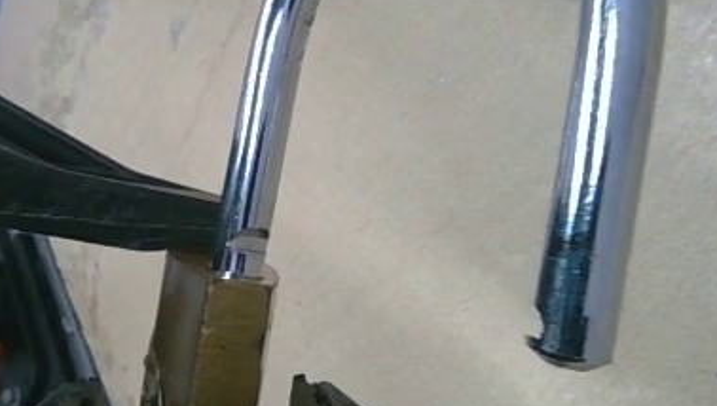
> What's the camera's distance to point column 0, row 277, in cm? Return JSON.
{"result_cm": 54.1}
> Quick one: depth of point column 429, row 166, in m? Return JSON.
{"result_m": 0.263}
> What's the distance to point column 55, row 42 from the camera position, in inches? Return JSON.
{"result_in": 21.9}
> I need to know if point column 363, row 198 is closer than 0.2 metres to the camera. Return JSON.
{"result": false}
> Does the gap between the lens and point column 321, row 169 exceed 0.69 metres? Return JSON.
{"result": false}
